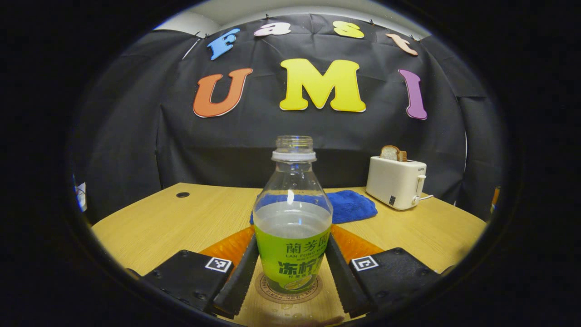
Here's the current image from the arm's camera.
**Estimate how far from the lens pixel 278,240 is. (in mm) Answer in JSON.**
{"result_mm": 83}

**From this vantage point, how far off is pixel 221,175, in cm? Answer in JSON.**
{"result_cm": 53.2}

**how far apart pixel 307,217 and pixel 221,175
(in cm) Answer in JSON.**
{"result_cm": 53.2}

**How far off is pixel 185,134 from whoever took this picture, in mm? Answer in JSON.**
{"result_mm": 501}

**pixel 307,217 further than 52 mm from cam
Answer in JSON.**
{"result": true}

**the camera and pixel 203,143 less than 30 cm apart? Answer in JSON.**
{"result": false}

